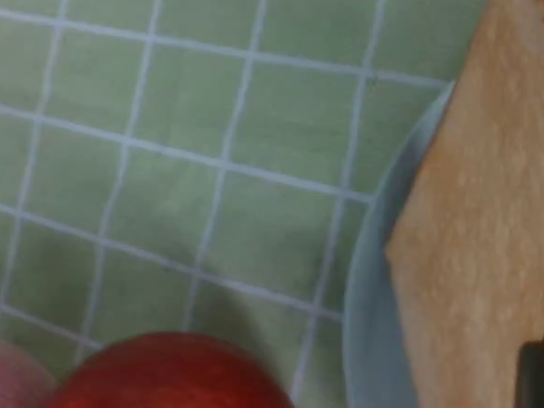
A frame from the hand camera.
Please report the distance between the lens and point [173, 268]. Approximately 0.310 m.
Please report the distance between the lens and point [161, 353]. Approximately 0.242 m.
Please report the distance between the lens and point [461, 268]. Approximately 0.175 m.
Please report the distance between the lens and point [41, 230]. Approximately 0.350 m.
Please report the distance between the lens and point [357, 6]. Approximately 0.273 m.
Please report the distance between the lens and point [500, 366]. Approximately 0.158 m.
